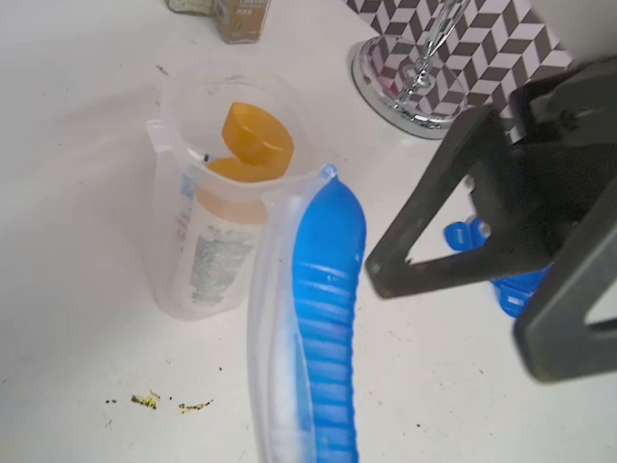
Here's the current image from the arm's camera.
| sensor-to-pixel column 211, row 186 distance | 8.3 in. |
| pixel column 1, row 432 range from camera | 9.1 in. |
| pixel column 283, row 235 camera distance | 4.3 in. |
